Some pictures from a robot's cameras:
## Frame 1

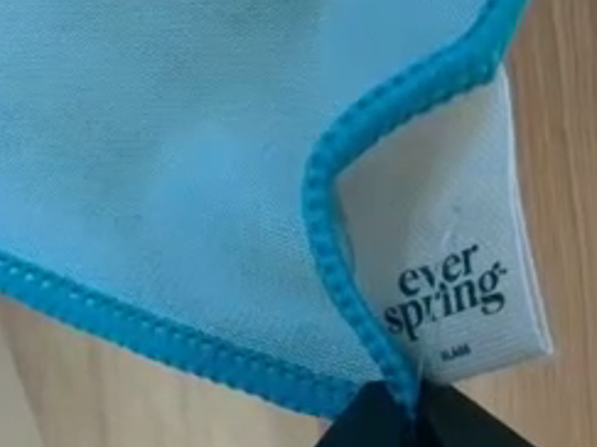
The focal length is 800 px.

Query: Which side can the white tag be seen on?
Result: right
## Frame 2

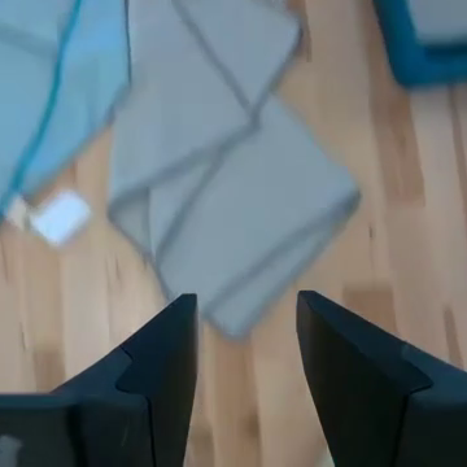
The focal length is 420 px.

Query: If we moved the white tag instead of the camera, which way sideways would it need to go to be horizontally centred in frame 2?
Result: right
